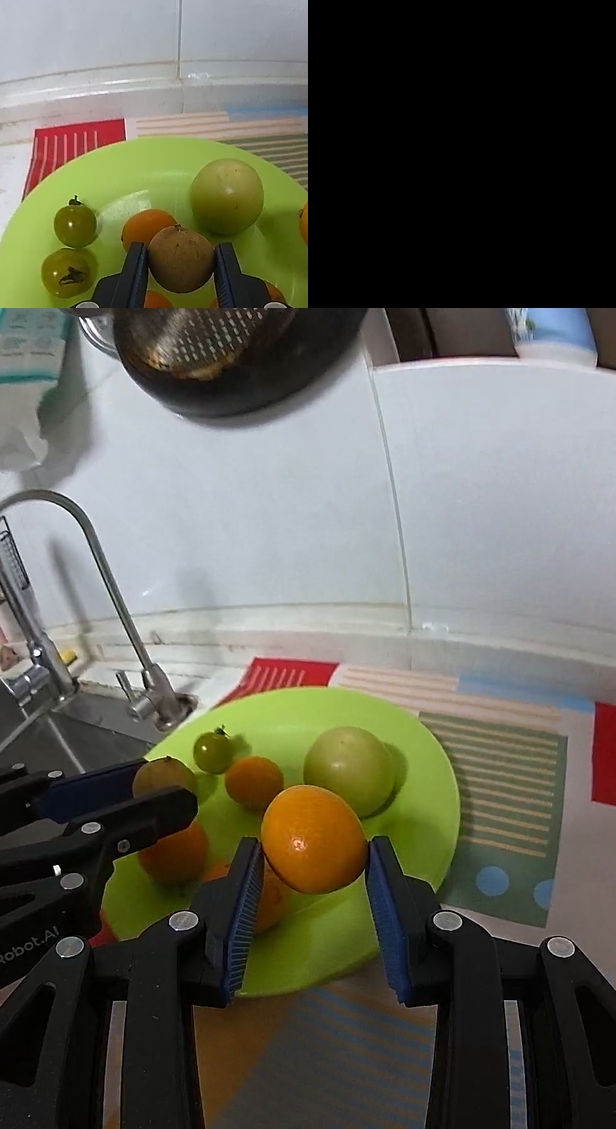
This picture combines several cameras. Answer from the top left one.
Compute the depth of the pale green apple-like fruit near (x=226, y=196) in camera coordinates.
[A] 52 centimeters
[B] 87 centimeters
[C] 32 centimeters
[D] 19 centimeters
D
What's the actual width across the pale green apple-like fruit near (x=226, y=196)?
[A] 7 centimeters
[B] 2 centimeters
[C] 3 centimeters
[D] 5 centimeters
D
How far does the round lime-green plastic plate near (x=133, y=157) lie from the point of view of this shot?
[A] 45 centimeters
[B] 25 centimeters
B
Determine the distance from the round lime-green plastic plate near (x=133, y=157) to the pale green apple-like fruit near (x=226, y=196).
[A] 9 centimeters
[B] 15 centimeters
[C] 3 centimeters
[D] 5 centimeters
A
